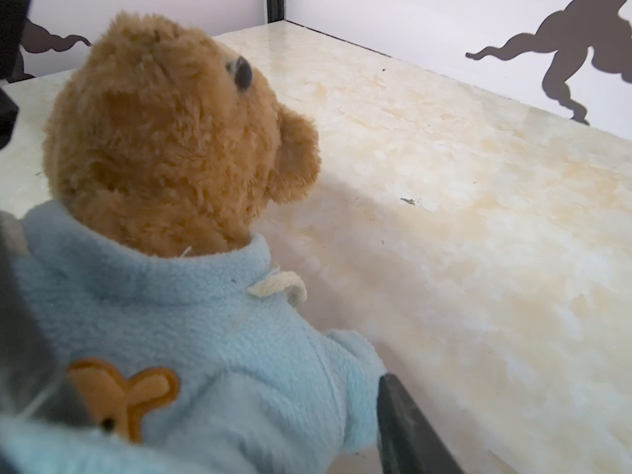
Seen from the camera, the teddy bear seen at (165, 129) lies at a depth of eleven centimetres.
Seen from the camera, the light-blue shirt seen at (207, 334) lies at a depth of ten centimetres.
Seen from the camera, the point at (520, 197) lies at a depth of thirty-two centimetres.
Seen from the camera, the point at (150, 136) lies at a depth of eleven centimetres.
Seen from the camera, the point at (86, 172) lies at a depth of ten centimetres.
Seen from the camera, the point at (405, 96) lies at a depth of forty-six centimetres.
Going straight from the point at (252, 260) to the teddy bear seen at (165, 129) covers five centimetres.
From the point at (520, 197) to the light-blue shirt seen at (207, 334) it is thirty-three centimetres.
